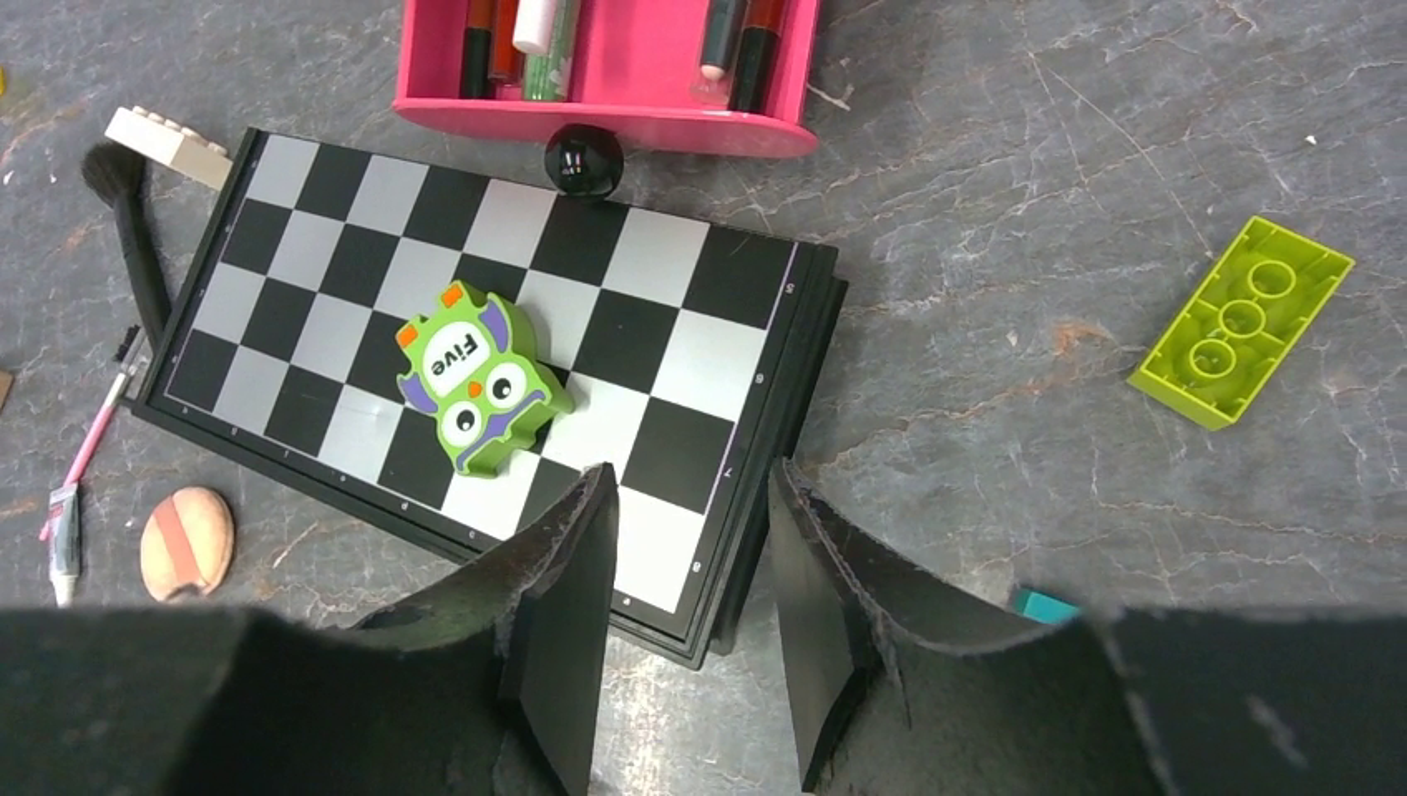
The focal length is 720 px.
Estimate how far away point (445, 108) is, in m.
0.278
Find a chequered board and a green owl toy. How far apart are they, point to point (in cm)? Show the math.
Chequered board: pixel (652, 291), depth ≈ 27.9 cm
Green owl toy: pixel (477, 382), depth ≈ 27.4 cm
Difference in the image plane ≈ 7.6 cm
Depth difference = 27.9 - 27.4 = 0.5 cm
Straight-line distance = sqrt(difference in the image plane^2 + depth difference^2) = sqrt(7.6^2 + 0.5^2) = 7.6 cm
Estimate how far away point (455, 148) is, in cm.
37.3
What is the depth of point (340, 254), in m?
0.333
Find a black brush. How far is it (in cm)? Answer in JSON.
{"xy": [115, 166], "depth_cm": 43.2}
